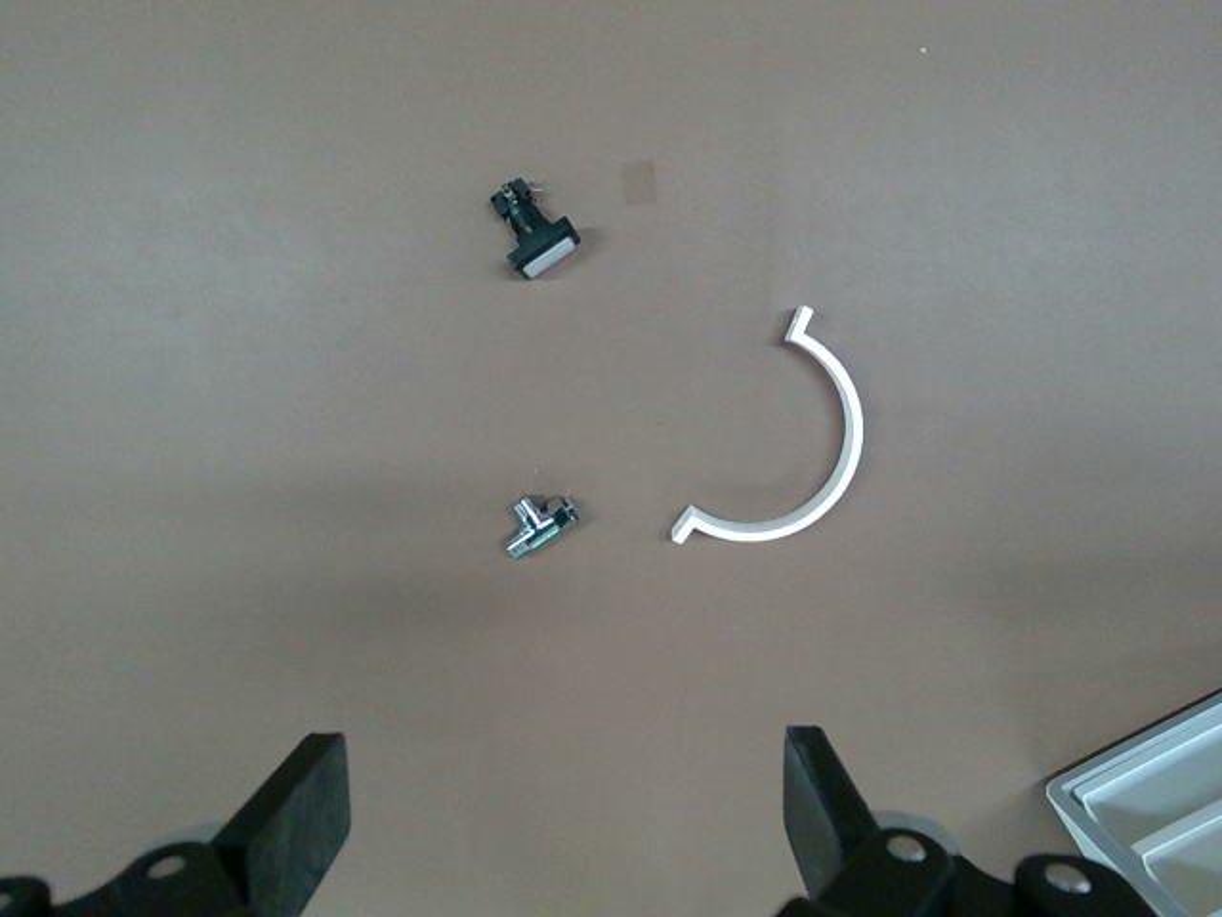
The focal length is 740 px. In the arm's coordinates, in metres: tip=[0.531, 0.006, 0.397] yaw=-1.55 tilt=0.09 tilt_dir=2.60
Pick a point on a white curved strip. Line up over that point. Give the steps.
White curved strip: pixel (812, 511)
Where the gripper would land: (630, 459)
Error right in the image ≈ 0.134 m
Error up in the image ≈ -0.038 m
Image right, in the arm's axes = (cos(yaw), sin(yaw)) = (cos(-1.55), sin(-1.55)) = (0.021, -1.000)
Image up, in the arm's axes = (-sin(yaw), cos(yaw)) = (1.000, 0.021)
Move = error right × image right + error up × image up = 0.134 × (0.021, -1.000) + (-0.038) × (1.000, 0.021) = (-0.035, -0.135) m
Target = tip + move = (0.531, 0.006) + (-0.035, -0.135) = (0.496, -0.129) m
Length of the move = √((-0.035)² + (-0.135)²) = 0.139 m
Lined up to begin with (within 0.02 m)? 0.139 ≥ 0.02, so no
